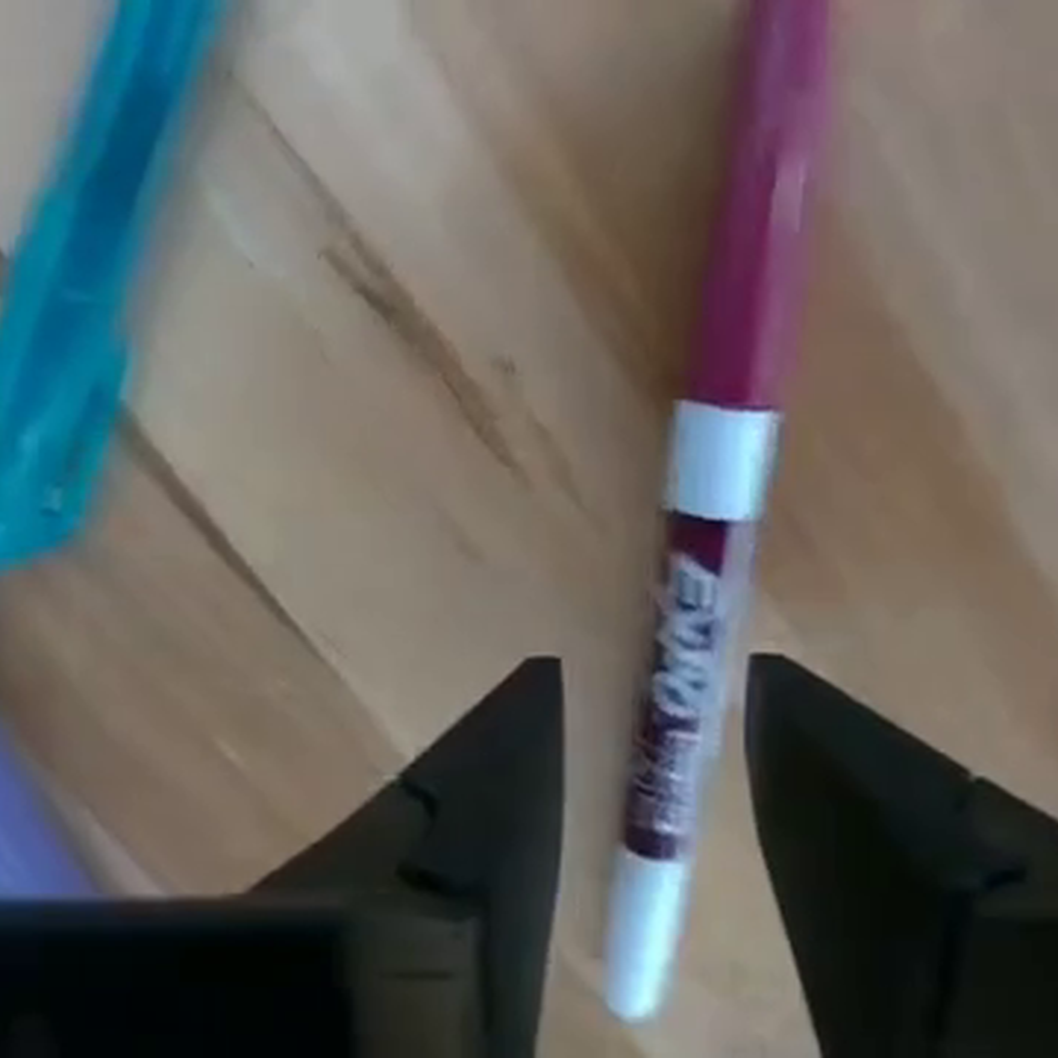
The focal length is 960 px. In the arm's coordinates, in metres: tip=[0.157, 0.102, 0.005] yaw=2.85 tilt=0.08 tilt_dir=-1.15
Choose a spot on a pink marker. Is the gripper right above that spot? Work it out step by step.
Pink marker: pixel (721, 415)
Spot straight below the gripper: (656, 646)
Error right in the image ≈ 0.007 m
Error up in the image ≈ 0.029 m
Image right, in the arm's axes = (cos(yaw), sin(yaw)) = (cos(2.85), sin(2.85)) = (-0.958, 0.287)
Image up, in the arm's axes = (-sin(yaw), cos(yaw)) = (-0.287, -0.958)
Move = error right × image right + error up × image up = 0.007 × (-0.958, 0.287) + 0.029 × (-0.287, -0.958) = (-0.015, -0.026) m
Goal = tip + move = (0.157, 0.102) + (-0.015, -0.026) = (0.142, 0.076) m
Length of the move = √((-0.015)² + (-0.026)²) = 0.030 m
Lined up (within 0.02 m)? 0.030 ≥ 0.02, so no
